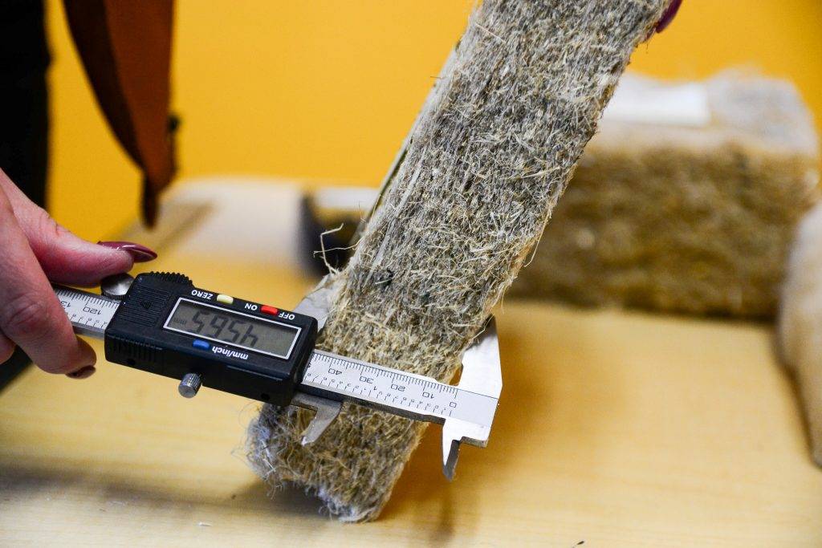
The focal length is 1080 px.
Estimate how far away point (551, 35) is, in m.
0.352
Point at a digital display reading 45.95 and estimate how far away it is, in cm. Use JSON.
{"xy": [232, 329], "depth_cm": 35.0}
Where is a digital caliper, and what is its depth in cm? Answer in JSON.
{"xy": [274, 355], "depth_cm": 34.3}
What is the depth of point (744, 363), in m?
0.522
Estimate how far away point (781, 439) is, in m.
0.461
